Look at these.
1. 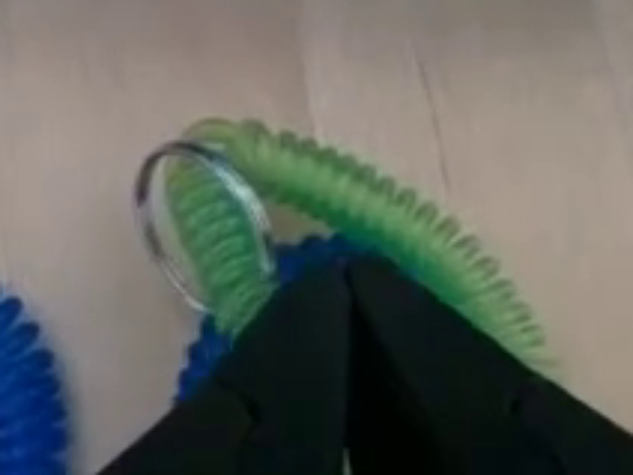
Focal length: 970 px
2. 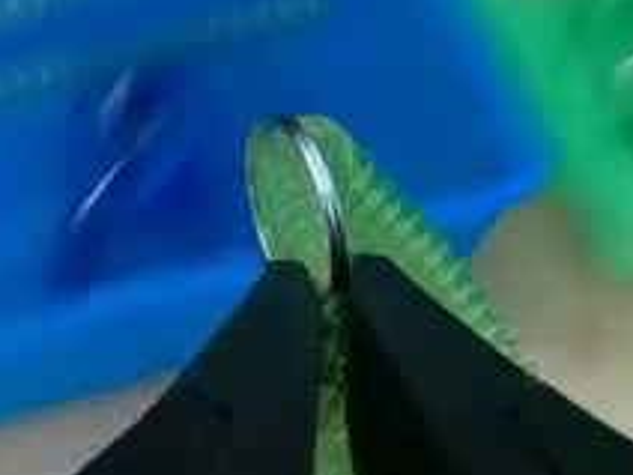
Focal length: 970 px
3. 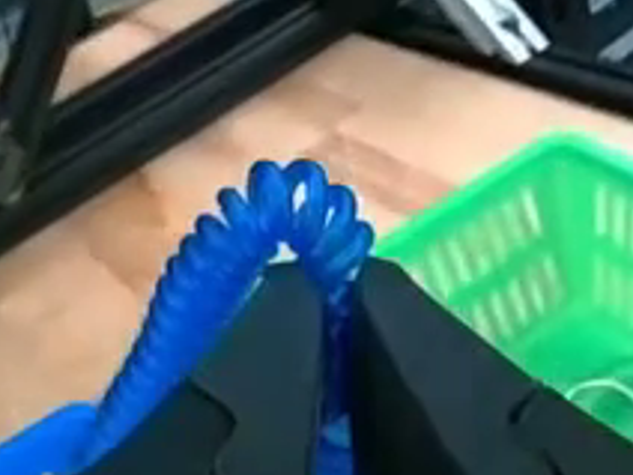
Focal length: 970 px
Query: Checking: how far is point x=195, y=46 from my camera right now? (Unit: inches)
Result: That's 19.9 inches.
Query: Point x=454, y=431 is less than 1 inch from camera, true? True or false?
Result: False.
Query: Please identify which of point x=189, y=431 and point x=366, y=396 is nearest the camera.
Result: Point x=189, y=431, I think.
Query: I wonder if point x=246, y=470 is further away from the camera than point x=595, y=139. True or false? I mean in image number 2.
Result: False.
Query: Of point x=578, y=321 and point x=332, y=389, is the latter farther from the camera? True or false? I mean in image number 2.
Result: False.
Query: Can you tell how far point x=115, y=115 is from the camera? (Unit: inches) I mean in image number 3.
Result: I'd say 18.7 inches.
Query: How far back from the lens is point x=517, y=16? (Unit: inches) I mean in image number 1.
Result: Somewhere near 6.1 inches.
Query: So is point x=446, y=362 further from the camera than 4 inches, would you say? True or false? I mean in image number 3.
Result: False.
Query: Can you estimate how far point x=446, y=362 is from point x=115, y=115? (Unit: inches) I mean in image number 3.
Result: Around 16.4 inches, point to point.
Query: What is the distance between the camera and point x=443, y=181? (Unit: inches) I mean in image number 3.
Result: 15.3 inches from the camera.
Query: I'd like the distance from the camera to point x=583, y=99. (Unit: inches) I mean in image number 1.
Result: Roughly 6.0 inches from the viewpoint.
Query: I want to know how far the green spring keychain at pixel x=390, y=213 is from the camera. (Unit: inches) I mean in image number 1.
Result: Roughly 5.1 inches.
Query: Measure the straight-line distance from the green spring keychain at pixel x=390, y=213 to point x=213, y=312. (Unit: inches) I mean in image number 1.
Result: approx 1.1 inches
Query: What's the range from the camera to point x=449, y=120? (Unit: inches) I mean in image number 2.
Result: Looks like 8.5 inches.
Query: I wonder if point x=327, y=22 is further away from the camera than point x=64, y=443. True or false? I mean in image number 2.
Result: True.
